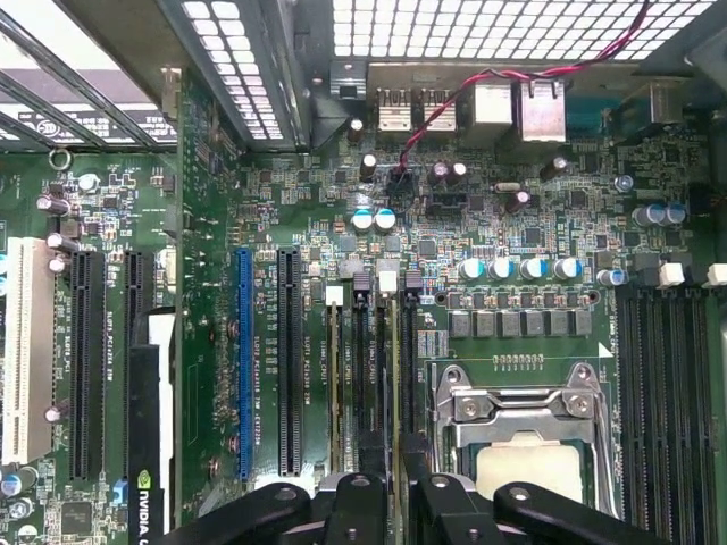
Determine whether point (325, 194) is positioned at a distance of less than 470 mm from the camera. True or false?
True

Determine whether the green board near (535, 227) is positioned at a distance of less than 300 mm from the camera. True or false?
True

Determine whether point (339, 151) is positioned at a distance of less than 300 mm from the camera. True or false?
True

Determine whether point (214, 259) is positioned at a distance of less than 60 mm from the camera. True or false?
False

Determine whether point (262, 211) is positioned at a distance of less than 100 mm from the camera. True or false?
False

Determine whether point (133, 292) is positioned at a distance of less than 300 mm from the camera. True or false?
True

